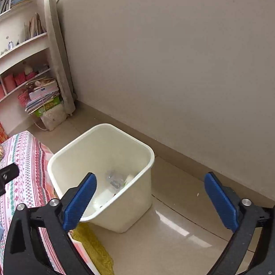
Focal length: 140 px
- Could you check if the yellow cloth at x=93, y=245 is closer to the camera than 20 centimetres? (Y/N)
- N
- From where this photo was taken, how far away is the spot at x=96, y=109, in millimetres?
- 871 millimetres
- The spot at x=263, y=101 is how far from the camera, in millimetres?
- 195 millimetres
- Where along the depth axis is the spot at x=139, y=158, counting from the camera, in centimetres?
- 33.6 centimetres
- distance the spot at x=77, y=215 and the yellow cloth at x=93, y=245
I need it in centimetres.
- 39.1 centimetres
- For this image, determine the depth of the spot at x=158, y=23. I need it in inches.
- 10.9 inches
